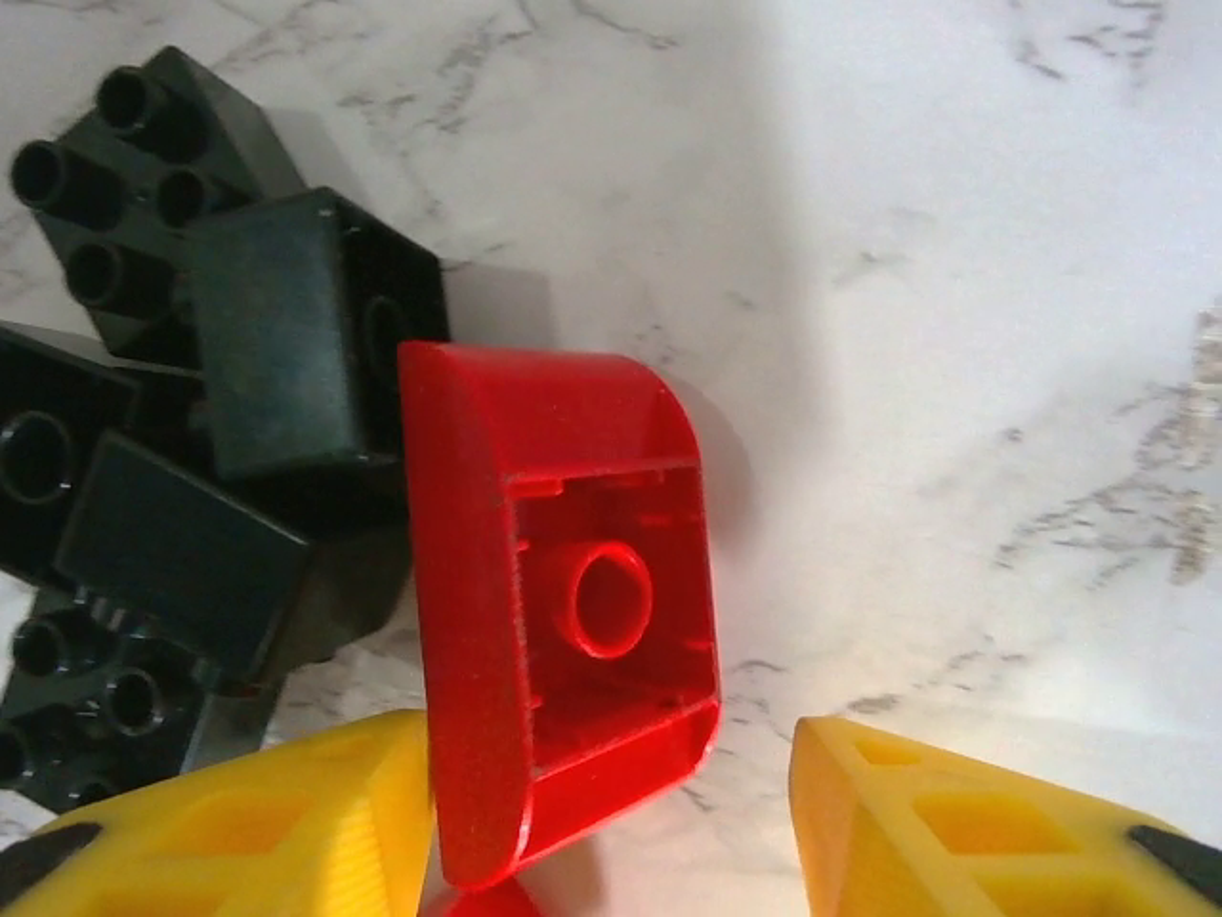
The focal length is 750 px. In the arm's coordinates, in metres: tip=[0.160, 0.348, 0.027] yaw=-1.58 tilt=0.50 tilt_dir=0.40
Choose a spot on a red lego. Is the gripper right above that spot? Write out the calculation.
Red lego: at (575, 612)
Going straight down, the gripper lands at: (615, 754)
Gap right in the image ≈ -0.002 m
Gap up in the image ≈ 0.020 m
Image right, in the arm's axes = (cos(yaw), sin(yaw)) = (cos(-1.58), sin(-1.58)) = (-0.009, -1.000)
Image up, in the arm's axes = (-sin(yaw), cos(yaw)) = (1.000, -0.009)
Move = gap right * image right + gap up * image up = -0.002 * (-0.009, -1.000) + 0.020 * (1.000, -0.009) = (0.020, 0.002) m
Goal = tip + move = (0.160, 0.348) + (0.020, 0.002) = (0.180, 0.350) m
Length of the move = sqrt(0.020^2 + 0.002^2) = 0.02010 m
Lined up (within 0.02 m)? 0.02010 >= 0.02, so no
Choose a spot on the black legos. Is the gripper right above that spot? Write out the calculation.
Black legos: at (251, 365)
Going straight down, the gripper lands at: (615, 754)
Gap right in the image ≈ -0.038 m
Gap up in the image ≈ 0.048 m
Image right, in the arm's axes = (cos(yaw), sin(yaw)) = (cos(-1.58), sin(-1.58)) = (-0.009, -1.000)
Image up, in the arm's axes = (-sin(yaw), cos(yaw)) = (1.000, -0.009)
Move = gap right * image right + gap up * image up = -0.038 * (-0.009, -1.000) + 0.048 * (1.000, -0.009) = (0.048, 0.038) m
Goal = tip + move = (0.160, 0.348) + (0.048, 0.038) = (0.208, 0.386) m
Length of the move = sqrt(0.048^2 + 0.038^2) = 0.061 m
Lined up (within 0.02 m)? 0.061 >= 0.02, so no
